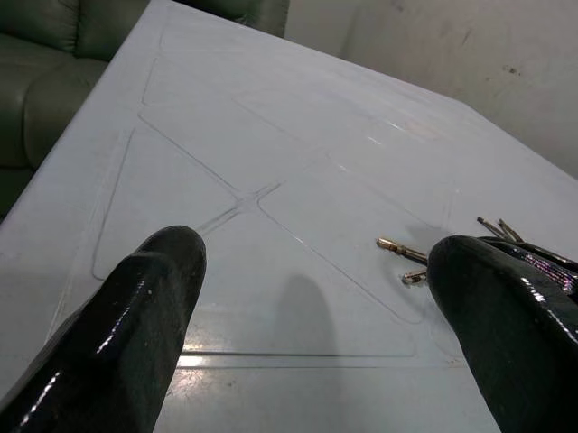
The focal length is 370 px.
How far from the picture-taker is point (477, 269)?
0.083m

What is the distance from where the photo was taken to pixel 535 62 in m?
0.908

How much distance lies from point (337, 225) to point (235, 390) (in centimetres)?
12.3

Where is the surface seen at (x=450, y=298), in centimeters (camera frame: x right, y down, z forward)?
(3.9, 2.1, 9.3)

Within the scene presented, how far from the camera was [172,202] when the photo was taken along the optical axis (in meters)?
0.180

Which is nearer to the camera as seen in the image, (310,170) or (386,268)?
(386,268)

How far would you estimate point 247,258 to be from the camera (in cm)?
16.5

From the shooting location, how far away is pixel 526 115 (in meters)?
0.908

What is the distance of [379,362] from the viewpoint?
142 mm

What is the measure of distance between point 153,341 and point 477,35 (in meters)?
1.266

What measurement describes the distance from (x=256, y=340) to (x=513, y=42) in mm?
1134

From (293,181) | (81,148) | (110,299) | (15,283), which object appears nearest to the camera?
(110,299)

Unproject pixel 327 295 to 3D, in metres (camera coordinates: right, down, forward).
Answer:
(0.015, 0.035, 0.163)

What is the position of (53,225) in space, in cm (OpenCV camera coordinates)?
(-9.3, 0.3, 14.1)

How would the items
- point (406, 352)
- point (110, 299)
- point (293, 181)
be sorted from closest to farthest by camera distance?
1. point (110, 299)
2. point (406, 352)
3. point (293, 181)

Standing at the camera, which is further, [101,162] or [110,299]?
[101,162]

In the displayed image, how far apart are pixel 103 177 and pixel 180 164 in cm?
4.6

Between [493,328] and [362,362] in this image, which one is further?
[362,362]

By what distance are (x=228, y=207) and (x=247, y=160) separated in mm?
63

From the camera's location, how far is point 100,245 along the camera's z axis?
0.141 meters

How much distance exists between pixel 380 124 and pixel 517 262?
0.397m

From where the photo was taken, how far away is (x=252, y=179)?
22.8 cm

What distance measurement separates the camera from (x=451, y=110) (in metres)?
0.765
